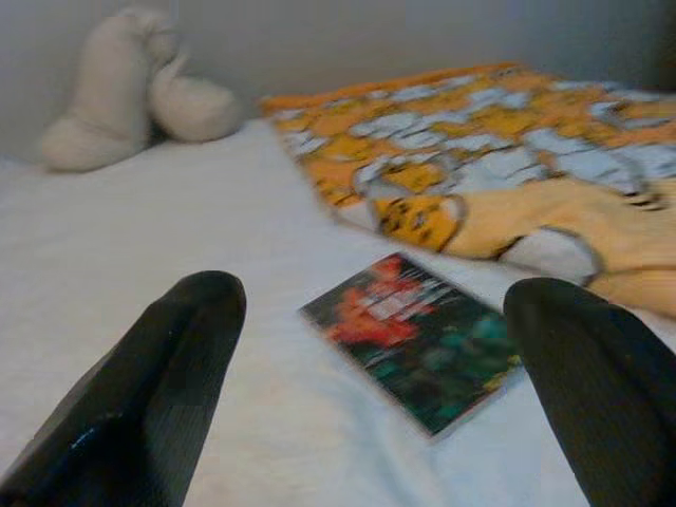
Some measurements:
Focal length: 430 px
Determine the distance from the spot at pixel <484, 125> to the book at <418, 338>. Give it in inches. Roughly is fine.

About 24 in

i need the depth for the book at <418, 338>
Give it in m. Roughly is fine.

About 0.39 m

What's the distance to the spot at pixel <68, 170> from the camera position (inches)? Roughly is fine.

About 38 in

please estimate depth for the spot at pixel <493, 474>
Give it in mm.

About 282 mm

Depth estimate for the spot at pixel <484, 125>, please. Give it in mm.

About 858 mm

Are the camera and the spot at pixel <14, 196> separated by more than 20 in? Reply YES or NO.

YES

